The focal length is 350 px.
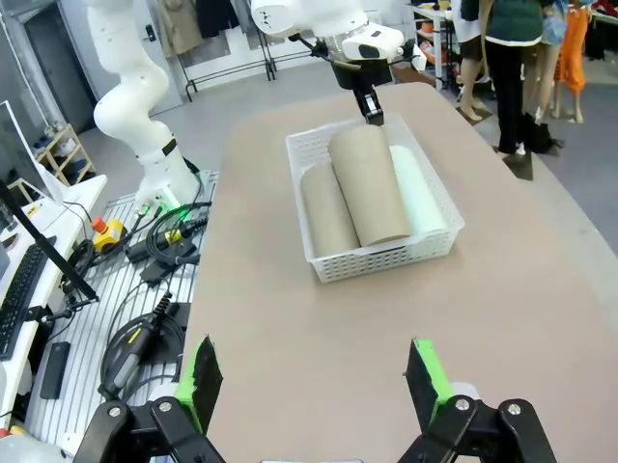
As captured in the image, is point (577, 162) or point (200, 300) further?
point (577, 162)

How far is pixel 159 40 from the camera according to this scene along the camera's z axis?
2953 millimetres

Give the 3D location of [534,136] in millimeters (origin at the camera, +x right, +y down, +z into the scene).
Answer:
(1454, -707, 1878)

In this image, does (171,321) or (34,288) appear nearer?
(171,321)

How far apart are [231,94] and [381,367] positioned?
11.929ft

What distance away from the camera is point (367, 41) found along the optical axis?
42.3cm

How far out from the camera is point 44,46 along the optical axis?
299.5cm

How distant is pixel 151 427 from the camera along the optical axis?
0.086 meters

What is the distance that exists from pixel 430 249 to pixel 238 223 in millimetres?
338

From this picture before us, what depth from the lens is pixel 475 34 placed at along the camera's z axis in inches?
65.05

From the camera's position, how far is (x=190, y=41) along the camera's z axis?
3.099m

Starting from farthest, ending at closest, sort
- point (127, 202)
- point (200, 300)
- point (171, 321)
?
point (127, 202) → point (171, 321) → point (200, 300)

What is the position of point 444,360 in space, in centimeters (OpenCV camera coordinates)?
(15.8, 13.7, 37.9)

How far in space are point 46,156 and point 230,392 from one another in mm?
3015

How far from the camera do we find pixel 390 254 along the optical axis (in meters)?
0.452

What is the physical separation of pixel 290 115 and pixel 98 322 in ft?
2.374

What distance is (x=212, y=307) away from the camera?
19.77 inches
